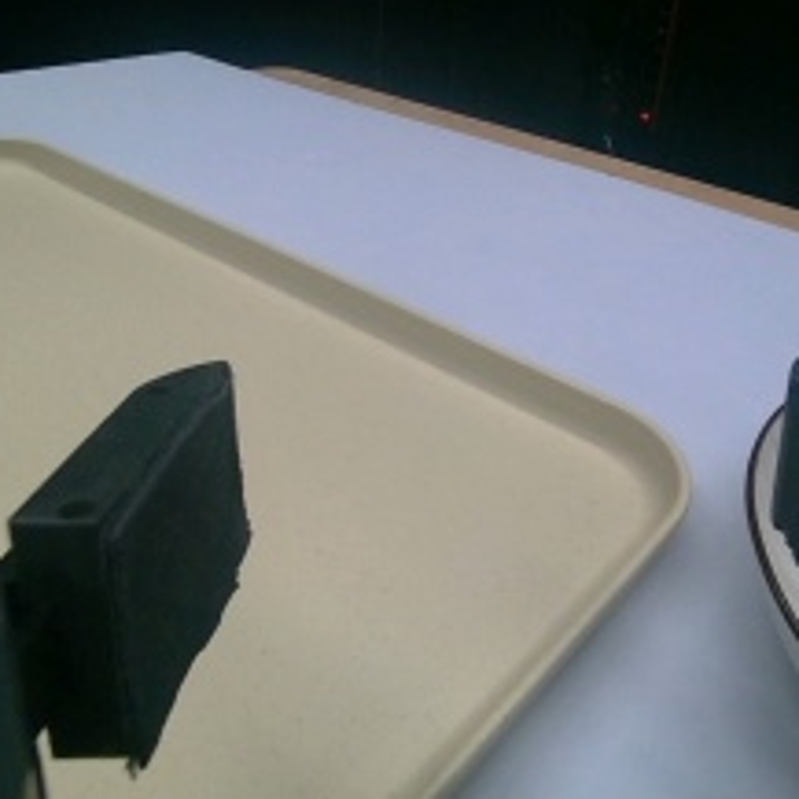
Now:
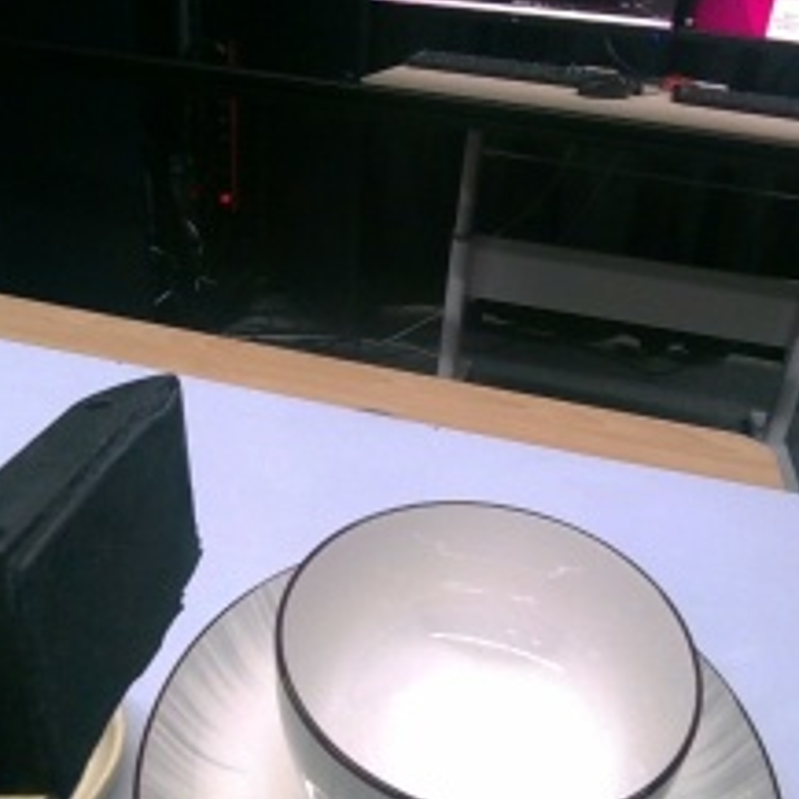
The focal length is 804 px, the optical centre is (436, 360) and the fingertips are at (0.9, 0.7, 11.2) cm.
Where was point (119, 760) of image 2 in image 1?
[686, 512]
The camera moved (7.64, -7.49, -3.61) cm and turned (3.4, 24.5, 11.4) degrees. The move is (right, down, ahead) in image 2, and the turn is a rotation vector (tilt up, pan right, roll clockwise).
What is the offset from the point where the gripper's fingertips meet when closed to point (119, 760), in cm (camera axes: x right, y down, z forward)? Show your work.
Match in image 1: (686, 512)
Lens distortion: small
Corrected for the turn = (686, 512) rotated by (-3.4, -24.5, -11.4) degrees = (366, 537)
Parallax in x = 366 - 119 = 247 px
Pixels from centre = 366 - 436 = -70 px
Depth = (focal length * move right - pixels from centre * move ahead) / parallax = (804 * 7.64 - (-70) * (-3.61)) / 247 = (6142.56 - 252.7) / 247 = 5889.86 / 247 = 23.8 cm
Right of the camera ≈ -9.5 cm
Down from the camera ≈ 12.0 cm
From the fingertips = (right, down, depth) - fingertips = (-9.5, 12.0, 23.8) - (0.9, 0.7, 11.2) = (-10.4, 11.3, 12.6) cm
Would closing now pinch that exact spot? no
